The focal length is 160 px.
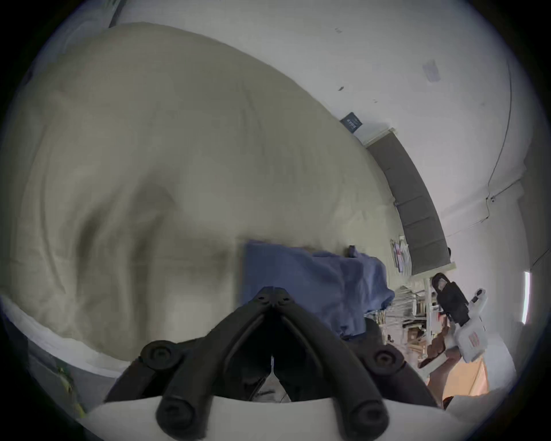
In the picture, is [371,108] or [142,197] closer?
[142,197]

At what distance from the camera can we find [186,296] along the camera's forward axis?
5.10 inches

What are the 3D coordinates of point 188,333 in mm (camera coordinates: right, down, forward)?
(-84, 109, 118)

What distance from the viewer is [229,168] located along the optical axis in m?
0.210

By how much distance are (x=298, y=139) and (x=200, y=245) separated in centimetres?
34.8

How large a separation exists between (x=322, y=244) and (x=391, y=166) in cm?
118.7

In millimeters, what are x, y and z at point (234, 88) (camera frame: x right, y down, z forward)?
(-99, -314, 293)

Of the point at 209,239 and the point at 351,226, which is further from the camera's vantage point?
the point at 351,226

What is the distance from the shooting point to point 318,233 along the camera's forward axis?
0.959 ft

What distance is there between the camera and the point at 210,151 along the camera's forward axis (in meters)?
0.199

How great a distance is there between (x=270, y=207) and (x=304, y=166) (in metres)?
0.161

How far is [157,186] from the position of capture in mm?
142

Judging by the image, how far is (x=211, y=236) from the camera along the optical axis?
0.167 meters

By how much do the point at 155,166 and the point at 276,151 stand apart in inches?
8.49

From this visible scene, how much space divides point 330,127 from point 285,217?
659mm

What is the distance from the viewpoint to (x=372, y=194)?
663 mm

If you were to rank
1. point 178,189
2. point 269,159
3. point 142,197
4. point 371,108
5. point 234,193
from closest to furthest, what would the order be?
point 142,197
point 178,189
point 234,193
point 269,159
point 371,108

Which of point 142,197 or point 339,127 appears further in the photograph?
point 339,127

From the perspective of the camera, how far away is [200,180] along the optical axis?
17.7 cm

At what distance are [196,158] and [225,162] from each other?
42 mm

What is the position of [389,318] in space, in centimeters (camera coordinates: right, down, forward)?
(145.2, 124.2, 149.8)

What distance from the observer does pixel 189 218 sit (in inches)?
6.13

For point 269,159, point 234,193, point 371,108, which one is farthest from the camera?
point 371,108
